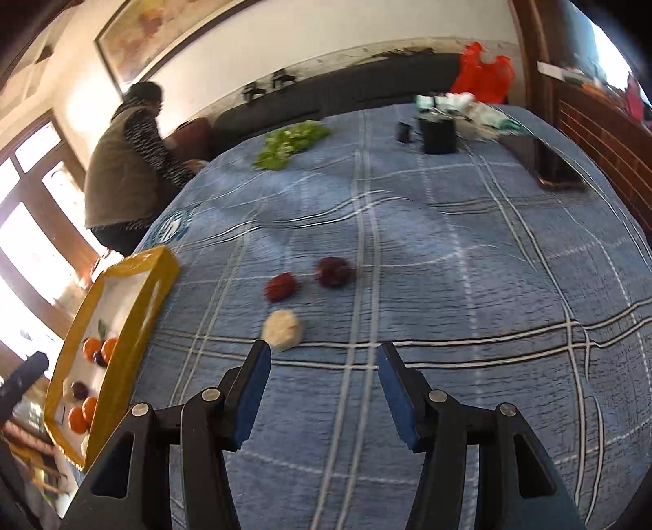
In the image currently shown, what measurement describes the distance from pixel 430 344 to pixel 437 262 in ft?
0.23

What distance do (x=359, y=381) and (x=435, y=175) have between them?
0.24m

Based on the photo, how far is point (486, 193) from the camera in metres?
0.21

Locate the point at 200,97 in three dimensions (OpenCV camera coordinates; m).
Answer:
(-0.934, -1.414, 1.362)

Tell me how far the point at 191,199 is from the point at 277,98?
3.821 ft

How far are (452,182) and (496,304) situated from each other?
0.16m

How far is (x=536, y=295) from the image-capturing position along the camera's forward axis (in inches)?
4.95

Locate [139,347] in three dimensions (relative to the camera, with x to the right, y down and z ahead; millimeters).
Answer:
(-210, 77, 225)

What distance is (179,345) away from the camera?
0.730 feet

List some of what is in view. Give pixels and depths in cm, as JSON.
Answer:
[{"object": "tray", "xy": [163, 281], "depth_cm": 28.0}, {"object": "pale chunk", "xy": [282, 324], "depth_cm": 17.7}, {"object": "dark plum", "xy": [334, 271], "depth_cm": 19.3}, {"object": "red fruit", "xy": [280, 286], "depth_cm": 21.0}]

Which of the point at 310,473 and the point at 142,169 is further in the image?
the point at 142,169

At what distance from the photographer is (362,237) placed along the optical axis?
0.23 m

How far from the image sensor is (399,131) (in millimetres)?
326

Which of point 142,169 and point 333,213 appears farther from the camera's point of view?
point 142,169

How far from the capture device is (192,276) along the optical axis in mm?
292

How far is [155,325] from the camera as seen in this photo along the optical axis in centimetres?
25.6

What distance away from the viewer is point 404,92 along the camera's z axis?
1.01 metres

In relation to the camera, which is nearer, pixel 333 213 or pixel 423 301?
pixel 423 301
